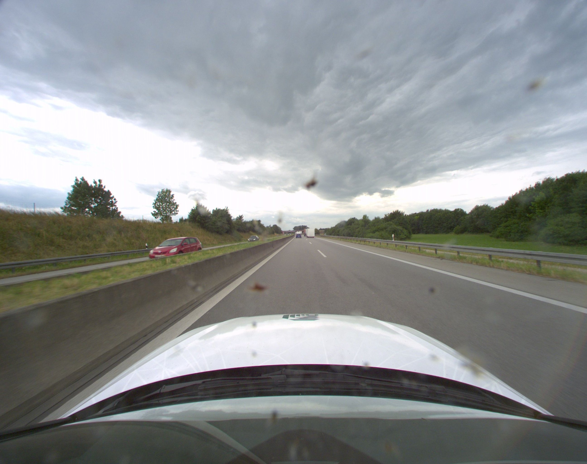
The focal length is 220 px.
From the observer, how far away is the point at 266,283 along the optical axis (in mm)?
6634

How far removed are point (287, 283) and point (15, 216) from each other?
28.6 m

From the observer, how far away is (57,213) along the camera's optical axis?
78.2ft

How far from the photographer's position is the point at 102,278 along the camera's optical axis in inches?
156

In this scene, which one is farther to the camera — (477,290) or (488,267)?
(488,267)

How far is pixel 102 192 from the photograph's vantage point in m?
31.3

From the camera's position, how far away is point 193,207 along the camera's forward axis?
5313 centimetres

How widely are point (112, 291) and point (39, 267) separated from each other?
20566 mm

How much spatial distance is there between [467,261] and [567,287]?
16.5 ft

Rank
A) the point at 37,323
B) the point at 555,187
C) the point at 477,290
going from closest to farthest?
the point at 37,323 → the point at 477,290 → the point at 555,187

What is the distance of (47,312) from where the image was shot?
2.29 metres

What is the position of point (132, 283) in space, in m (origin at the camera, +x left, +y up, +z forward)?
(2.58, -0.82, 3.42)

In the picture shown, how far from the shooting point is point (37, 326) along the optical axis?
7.21ft

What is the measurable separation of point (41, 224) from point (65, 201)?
9.34 m

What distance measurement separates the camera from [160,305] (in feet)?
13.0

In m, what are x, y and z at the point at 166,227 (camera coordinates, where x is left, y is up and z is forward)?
(24.61, 0.68, 41.09)

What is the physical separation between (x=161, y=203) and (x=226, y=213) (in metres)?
22.1

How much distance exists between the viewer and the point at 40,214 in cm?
2218

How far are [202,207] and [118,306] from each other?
56030 millimetres

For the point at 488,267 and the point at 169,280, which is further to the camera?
the point at 488,267

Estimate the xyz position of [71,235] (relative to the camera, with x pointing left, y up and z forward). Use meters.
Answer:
(22.03, -0.45, 21.39)

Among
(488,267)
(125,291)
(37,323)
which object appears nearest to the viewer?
(37,323)
